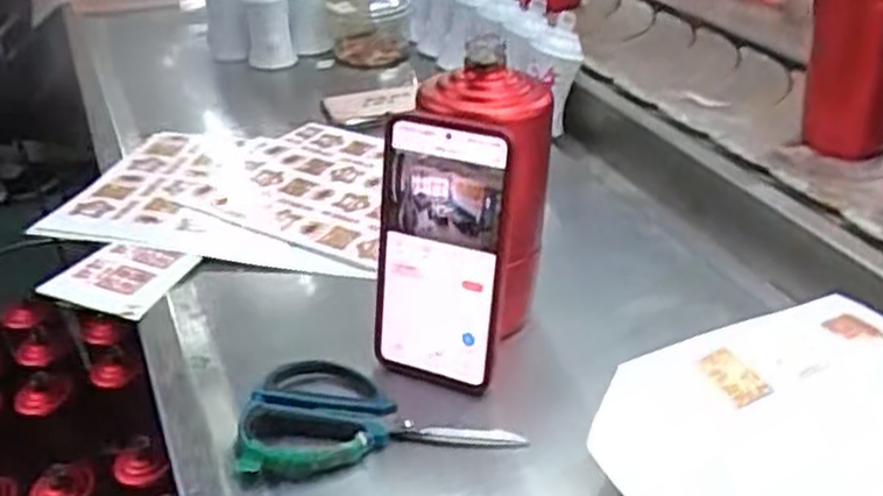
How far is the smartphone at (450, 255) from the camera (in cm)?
51.5
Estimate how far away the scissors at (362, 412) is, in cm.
51.1
